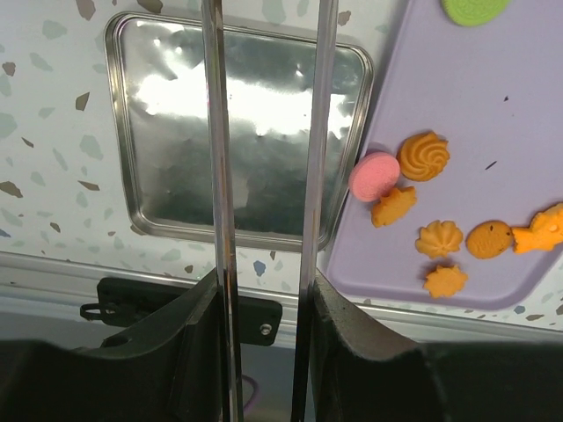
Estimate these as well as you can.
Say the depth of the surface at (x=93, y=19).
22.9 cm.
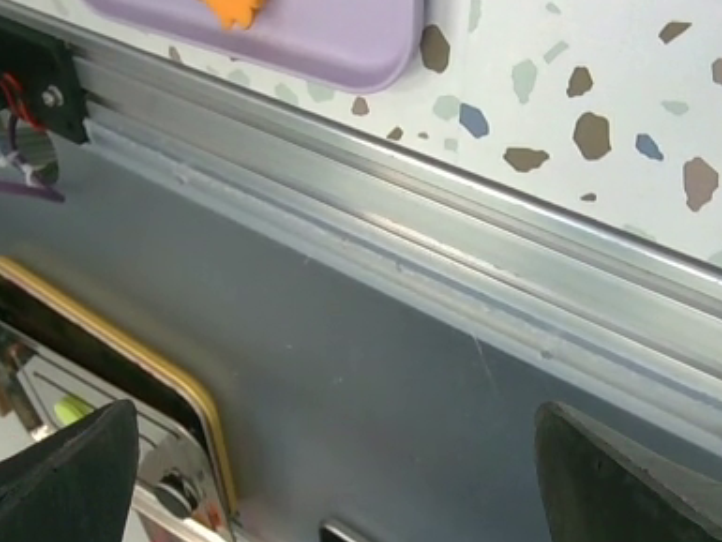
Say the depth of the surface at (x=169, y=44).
39.2 cm.
